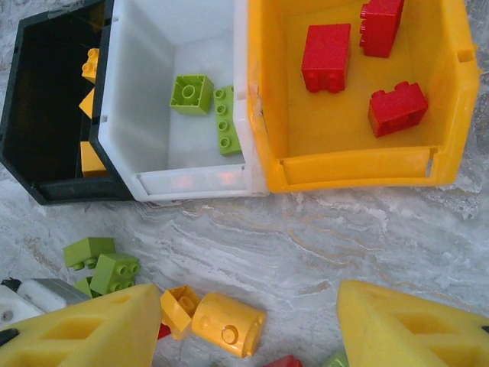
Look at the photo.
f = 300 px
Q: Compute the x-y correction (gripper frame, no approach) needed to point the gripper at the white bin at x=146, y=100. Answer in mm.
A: Shift 90 mm left and 26 mm up.
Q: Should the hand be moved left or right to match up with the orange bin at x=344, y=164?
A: That's right.
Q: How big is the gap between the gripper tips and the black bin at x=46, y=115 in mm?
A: About 313 mm.
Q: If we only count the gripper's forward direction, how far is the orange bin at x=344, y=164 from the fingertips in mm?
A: Around 112 mm to go.
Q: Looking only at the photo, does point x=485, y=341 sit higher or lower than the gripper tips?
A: Point x=485, y=341 is lower in the photo.
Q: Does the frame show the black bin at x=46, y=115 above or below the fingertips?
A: In the frame, the black bin at x=46, y=115 is above the fingertips.
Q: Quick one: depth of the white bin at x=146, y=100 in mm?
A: That's 268 mm.
